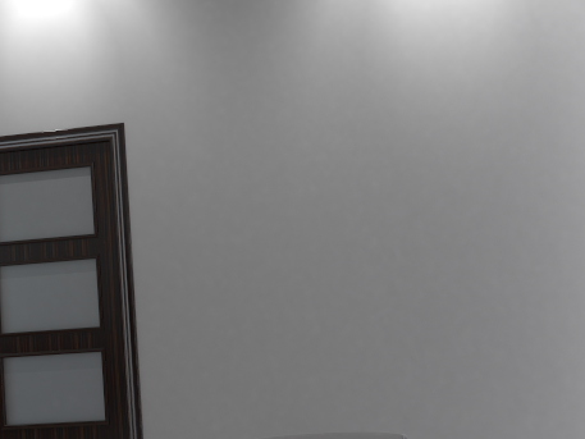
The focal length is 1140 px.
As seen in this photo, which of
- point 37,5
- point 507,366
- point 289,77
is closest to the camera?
point 507,366

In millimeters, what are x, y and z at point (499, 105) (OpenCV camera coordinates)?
(924, -509, 4995)

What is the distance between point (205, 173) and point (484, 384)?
5.39 feet

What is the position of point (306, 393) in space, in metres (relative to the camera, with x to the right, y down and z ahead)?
(0.07, 0.80, 5.26)

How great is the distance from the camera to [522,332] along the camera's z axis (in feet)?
16.2

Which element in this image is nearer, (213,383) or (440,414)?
(440,414)

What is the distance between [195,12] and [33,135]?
1.02 metres

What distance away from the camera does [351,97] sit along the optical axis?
17.1 feet

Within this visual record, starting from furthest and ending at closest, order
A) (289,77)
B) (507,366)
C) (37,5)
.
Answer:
(37,5) > (289,77) > (507,366)

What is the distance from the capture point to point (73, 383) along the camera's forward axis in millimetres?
5685

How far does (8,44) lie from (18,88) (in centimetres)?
23

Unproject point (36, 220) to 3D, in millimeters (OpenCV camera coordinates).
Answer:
(-1251, 4, 5772)

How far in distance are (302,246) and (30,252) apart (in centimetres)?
141

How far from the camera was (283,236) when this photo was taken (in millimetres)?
5315

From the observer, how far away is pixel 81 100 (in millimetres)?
5665

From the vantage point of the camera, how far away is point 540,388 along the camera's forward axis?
4.91 meters

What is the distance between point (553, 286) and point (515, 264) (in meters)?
0.19

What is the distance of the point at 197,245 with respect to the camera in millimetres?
5454

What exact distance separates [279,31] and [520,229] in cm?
146

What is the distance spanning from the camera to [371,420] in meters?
5.16

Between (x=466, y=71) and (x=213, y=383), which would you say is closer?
(x=466, y=71)

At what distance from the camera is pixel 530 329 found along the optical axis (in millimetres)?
4933

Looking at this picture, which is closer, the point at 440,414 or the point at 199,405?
the point at 440,414
